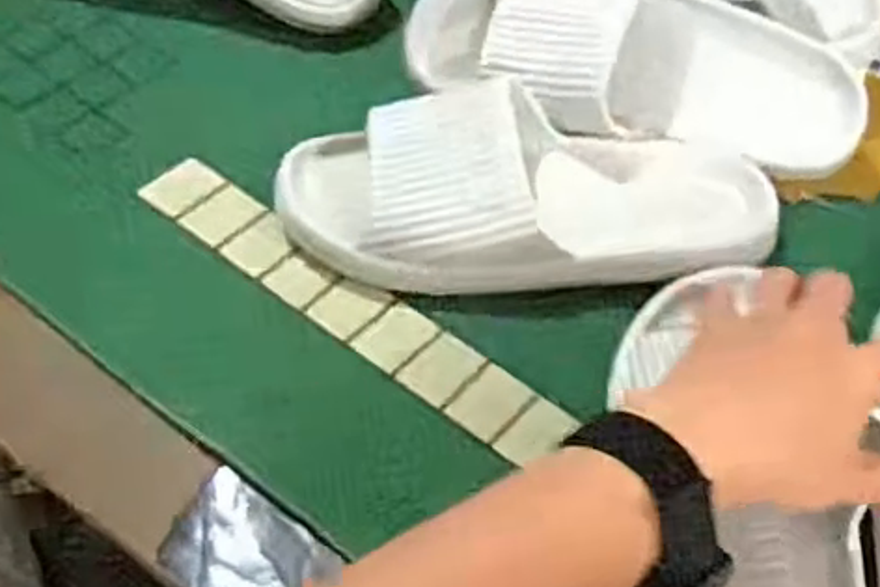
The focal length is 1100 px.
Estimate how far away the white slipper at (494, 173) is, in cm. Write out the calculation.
Opposite edges: (275, 210), (763, 172)
Actual size across the view ~ 25.9 cm
Size in the image = sqrt((763 - 275)**2 + (210 - 172)**2) = 489 px
Distance = focal length * actual size / size in the image = 1100 * 25.9 / 489 = 58.3 cm
